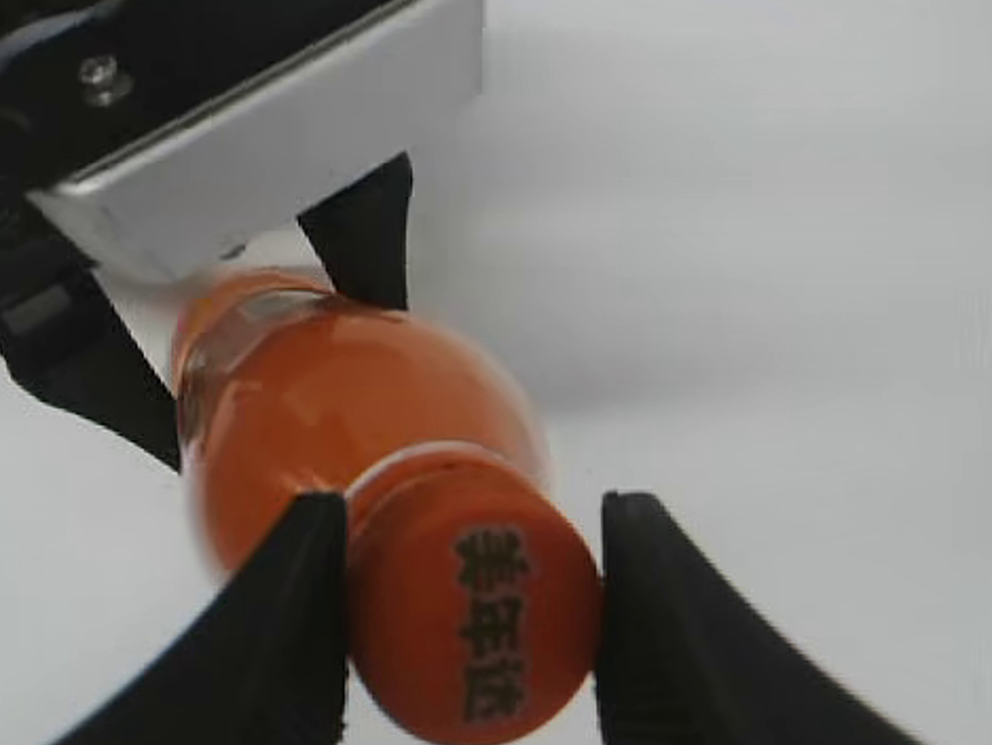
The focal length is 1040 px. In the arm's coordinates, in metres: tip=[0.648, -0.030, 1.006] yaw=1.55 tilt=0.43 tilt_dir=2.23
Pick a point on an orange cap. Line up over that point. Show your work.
Orange cap: at (474, 623)
Going straight down, the gripper lands at: (477, 579)
Gap right in the picture ≈ -0.004 m
Gap up in the picture ≈ -0.001 m
Picture right, in the arm's axes = (cos(yaw), sin(yaw)) = (cos(1.55), sin(1.55)) = (0.021, 1.000)
Picture up, in the arm's axes = (-sin(yaw), cos(yaw)) = (-1.000, 0.021)
Move = gap right · picture right + gap up · picture up = -0.004 · (0.021, 1.000) + (-0.001) · (-1.000, 0.021) = (0.001, -0.004) m
Target = tip + move = (0.648, -0.030) + (0.001, -0.004) = (0.649, -0.034) m
Length of the move = √(0.001² + (-0.004)²) = 0.004 m
Already lined up (within 0.02 m)? 0.004 < 0.02, so yes
